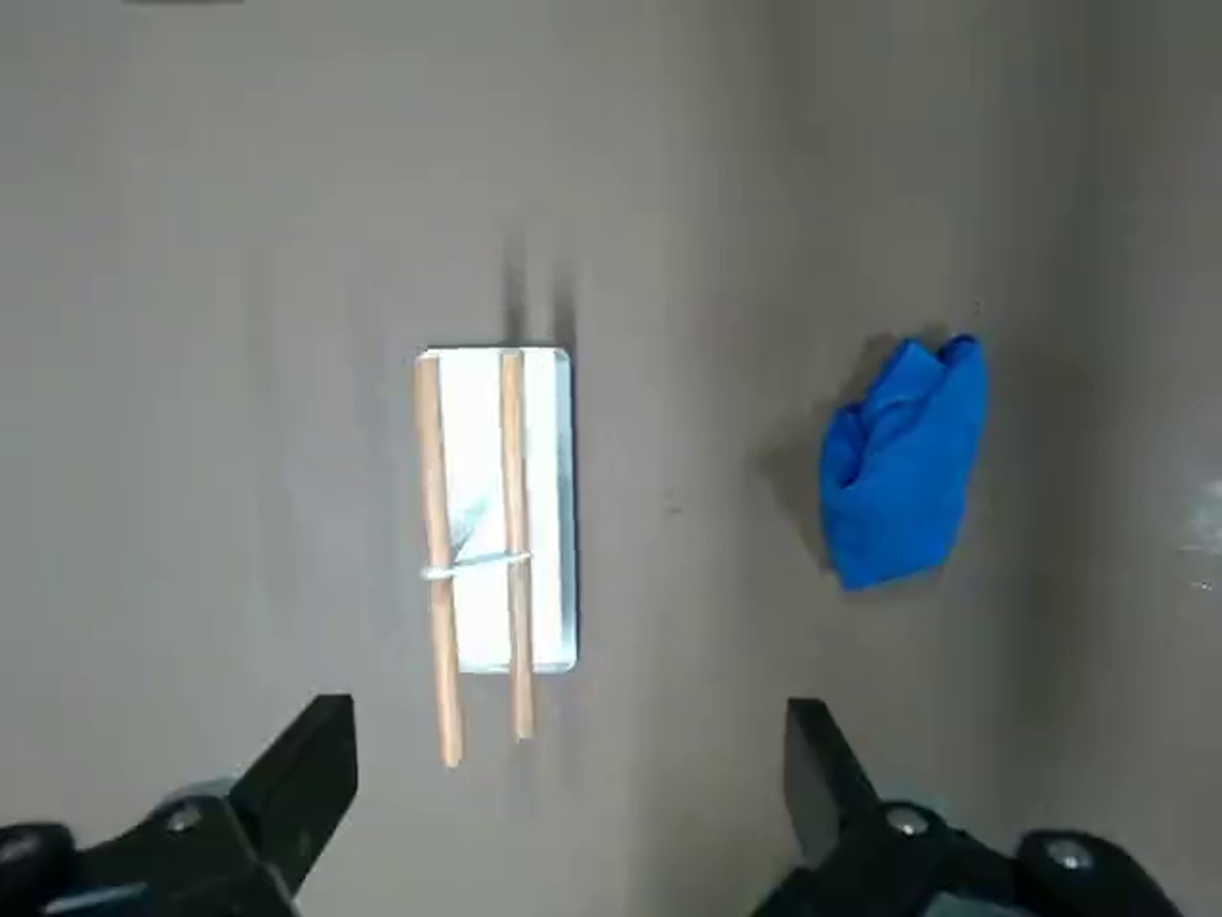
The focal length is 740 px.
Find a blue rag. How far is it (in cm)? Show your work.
Pixel: (898, 459)
Edge pixels: (870, 585), (922, 348)
Size in pixels = √((922 − 870)² + (585 − 348)²) = 243 px
Physical size ≈ 16.7 cm
Depth = focal length × physical size ÷ size in pixels = 740 × 16.7 ÷ 243 = 50.9 cm
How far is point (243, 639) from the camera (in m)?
0.559
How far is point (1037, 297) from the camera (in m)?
0.507
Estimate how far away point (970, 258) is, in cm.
50.3
